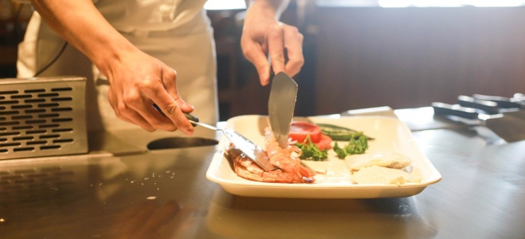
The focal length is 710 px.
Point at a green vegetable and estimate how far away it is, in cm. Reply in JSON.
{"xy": [338, 132], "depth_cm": 113.5}
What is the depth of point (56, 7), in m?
0.982
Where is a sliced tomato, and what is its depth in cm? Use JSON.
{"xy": [305, 131], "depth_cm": 110.4}
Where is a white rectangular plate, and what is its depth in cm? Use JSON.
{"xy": [335, 175], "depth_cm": 96.0}
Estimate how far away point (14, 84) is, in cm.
99.7
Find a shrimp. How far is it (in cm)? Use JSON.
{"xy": [258, 171], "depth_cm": 89.3}
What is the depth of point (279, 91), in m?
1.022
